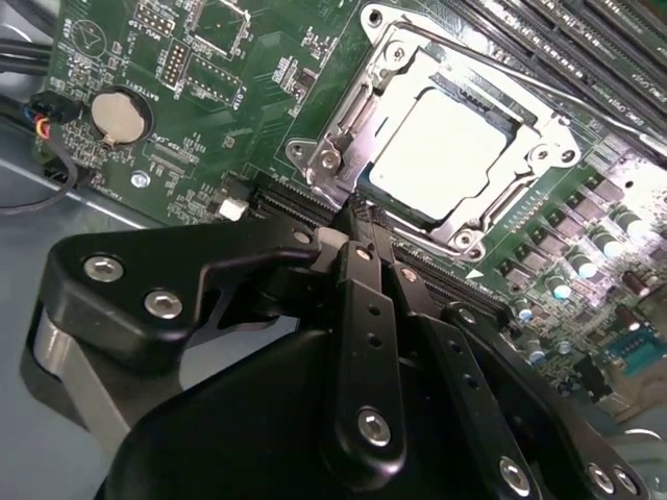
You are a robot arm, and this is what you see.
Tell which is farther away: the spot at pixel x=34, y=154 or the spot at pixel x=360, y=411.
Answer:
the spot at pixel x=34, y=154
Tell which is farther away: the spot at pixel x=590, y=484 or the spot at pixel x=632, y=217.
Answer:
the spot at pixel x=632, y=217
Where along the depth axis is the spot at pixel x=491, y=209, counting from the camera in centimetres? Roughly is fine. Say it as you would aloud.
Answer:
seventeen centimetres
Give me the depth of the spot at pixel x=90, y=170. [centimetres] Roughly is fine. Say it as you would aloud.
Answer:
eighteen centimetres
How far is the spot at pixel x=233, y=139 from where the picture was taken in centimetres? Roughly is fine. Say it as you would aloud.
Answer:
seventeen centimetres
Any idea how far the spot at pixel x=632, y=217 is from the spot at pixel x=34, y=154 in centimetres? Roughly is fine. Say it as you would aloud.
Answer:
twenty-five centimetres
